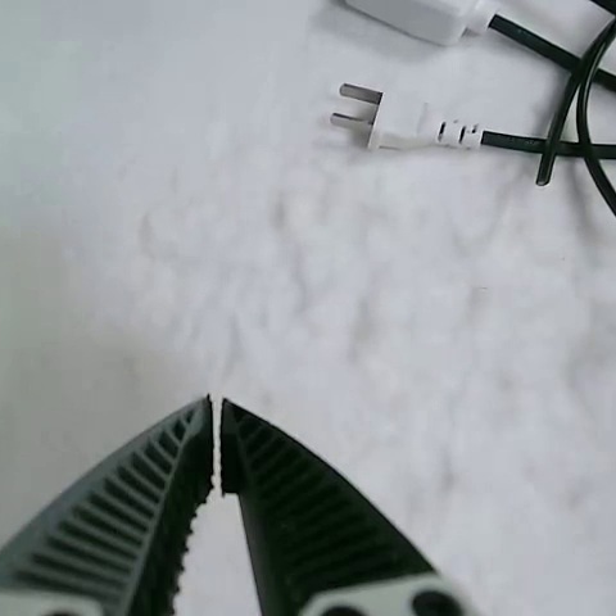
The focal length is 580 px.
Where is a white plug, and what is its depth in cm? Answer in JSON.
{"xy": [404, 122], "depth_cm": 20.0}
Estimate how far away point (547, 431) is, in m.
0.172
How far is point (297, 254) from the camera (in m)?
0.203
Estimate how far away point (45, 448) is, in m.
0.197
